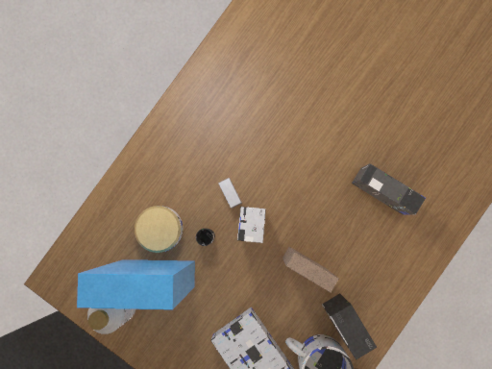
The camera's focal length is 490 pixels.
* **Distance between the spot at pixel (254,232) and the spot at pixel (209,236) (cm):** 13.7
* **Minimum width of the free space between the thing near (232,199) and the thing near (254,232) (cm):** 0.9
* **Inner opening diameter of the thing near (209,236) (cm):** 2.9
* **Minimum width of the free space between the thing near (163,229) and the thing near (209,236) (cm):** 3.1
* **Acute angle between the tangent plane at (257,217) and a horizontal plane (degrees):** 0
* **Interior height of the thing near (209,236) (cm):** 4.2
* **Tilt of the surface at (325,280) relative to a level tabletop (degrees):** 0
